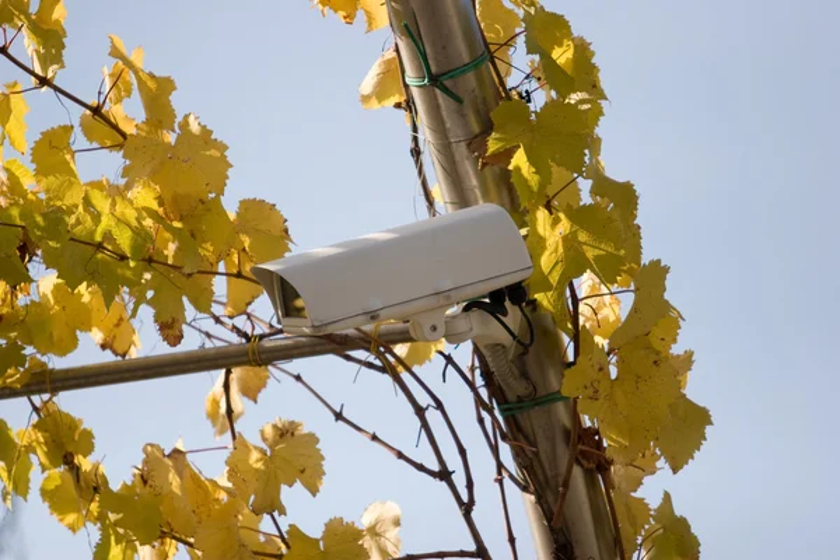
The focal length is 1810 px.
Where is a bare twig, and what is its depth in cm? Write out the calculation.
Pixel: (574, 413)
Edge pixels: (557, 528), (571, 282)
Size in the image = sqrt((571 - 557)**2 + (528 - 282)**2) = 246 px
Real size ~ 35.1 cm
Depth = focal length * real size / size in the image = 1810 * 35.1 / 246 = 258.3 cm
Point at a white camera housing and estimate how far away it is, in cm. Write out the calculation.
Pixel: (398, 275)
Edge pixels: (272, 303), (524, 247)
Size in the image = sqrt((524 - 272)**2 + (303 - 247)**2) = 258 px
Real size ~ 33.1 cm
Depth = focal length * real size / size in the image = 1810 * 33.1 / 258 = 232.2 cm
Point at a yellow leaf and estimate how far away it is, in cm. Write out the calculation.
Pixel: (623, 394)
Edge pixels: (581, 332), (655, 437)
Size in the image = sqrt((655 - 581)**2 + (437 - 332)**2) = 128 px
Real size ~ 16.8 cm
Depth = focal length * real size / size in the image = 1810 * 16.8 / 128 = 237.6 cm
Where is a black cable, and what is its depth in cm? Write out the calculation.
Pixel: (501, 321)
Edge pixels: (471, 301), (532, 339)
Size in the image = sqrt((532 - 471)**2 + (339 - 301)**2) = 72 px
Real size ~ 9.8 cm
Depth = focal length * real size / size in the image = 1810 * 9.8 / 72 = 246.4 cm
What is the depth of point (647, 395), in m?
2.365
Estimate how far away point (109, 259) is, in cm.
258.0
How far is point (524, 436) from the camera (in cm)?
262.0
